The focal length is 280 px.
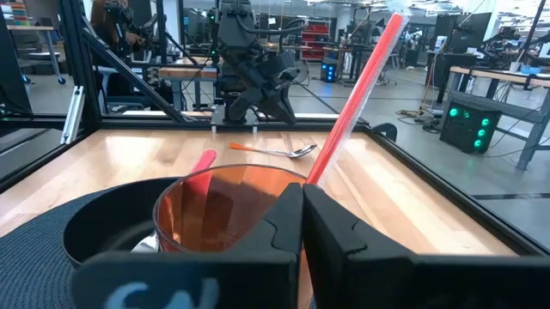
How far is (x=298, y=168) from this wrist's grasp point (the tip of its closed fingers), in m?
0.51

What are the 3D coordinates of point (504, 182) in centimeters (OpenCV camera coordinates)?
(197.5, 23.7, 235.6)

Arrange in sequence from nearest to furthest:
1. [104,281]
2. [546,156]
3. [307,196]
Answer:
[104,281]
[307,196]
[546,156]

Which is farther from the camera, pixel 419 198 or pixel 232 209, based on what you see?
pixel 419 198

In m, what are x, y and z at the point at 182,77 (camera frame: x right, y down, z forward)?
(-0.709, -0.599, 2.159)

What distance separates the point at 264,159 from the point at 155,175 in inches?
9.39

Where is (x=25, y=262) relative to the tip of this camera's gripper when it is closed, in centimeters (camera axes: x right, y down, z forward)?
(-29.4, 10.5, 20.7)

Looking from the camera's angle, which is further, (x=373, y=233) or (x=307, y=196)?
(x=307, y=196)

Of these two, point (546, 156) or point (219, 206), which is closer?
point (219, 206)

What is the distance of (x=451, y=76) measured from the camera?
3.59m

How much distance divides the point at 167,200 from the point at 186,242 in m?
0.03

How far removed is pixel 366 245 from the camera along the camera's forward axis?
6.1 cm

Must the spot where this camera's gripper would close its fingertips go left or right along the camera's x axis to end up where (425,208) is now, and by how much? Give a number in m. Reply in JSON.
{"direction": "right", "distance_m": 0.250}

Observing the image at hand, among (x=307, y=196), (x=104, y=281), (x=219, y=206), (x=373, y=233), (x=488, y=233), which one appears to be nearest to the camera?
(x=104, y=281)

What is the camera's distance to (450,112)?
3137mm

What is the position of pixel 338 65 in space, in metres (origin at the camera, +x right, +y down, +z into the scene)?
(1.169, -1.619, 5.054)

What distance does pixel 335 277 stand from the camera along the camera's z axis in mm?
66

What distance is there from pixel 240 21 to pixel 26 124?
0.77 m

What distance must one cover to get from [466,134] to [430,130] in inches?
26.69

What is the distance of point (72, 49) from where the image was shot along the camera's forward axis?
0.69m

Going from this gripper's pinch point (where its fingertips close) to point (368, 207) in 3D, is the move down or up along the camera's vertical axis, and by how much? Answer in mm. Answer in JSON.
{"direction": "down", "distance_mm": 71}

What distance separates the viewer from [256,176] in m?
0.19

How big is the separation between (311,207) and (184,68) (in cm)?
234.3

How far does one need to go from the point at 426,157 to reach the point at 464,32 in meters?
1.92

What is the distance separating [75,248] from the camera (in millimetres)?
283

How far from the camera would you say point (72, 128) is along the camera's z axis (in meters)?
0.70

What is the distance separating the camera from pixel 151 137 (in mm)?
753
